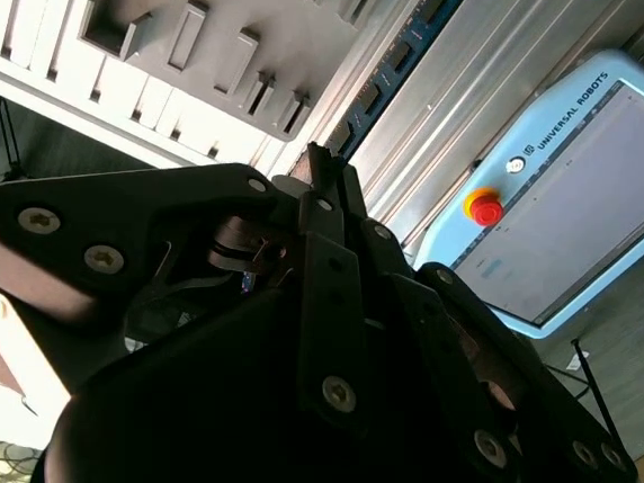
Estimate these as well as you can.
The real width of the red button is roughly 2.7 centimetres.
The camera sees the red button at a depth of 42.6 centimetres.
